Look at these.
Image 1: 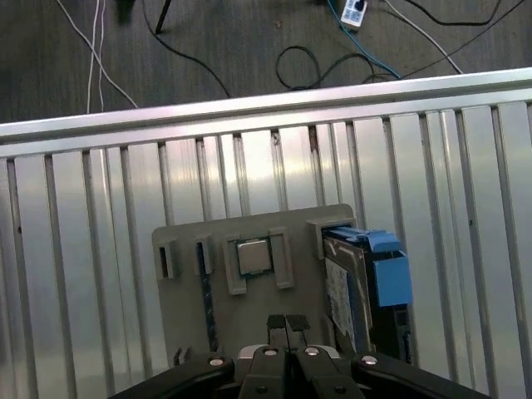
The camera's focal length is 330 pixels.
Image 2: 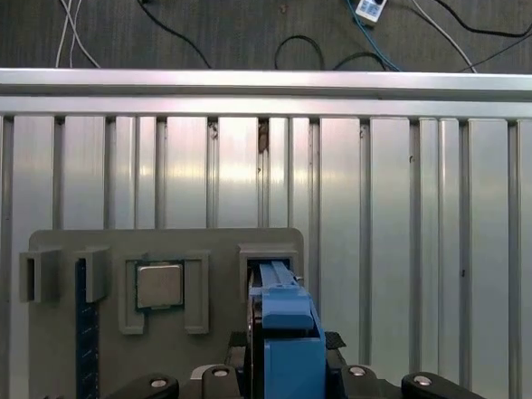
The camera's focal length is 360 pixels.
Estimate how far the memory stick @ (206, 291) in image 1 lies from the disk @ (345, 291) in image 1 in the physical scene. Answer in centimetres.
14.1
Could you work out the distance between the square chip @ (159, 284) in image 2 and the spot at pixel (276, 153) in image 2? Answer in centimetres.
13.1
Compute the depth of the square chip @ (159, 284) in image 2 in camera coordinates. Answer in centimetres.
25.6
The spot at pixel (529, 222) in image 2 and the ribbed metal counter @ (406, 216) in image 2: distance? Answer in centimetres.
10.0
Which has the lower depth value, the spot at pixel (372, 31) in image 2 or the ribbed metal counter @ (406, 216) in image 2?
ribbed metal counter @ (406, 216) in image 2
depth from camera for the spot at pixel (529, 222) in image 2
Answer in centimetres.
28.7
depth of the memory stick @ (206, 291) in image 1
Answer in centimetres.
31.9
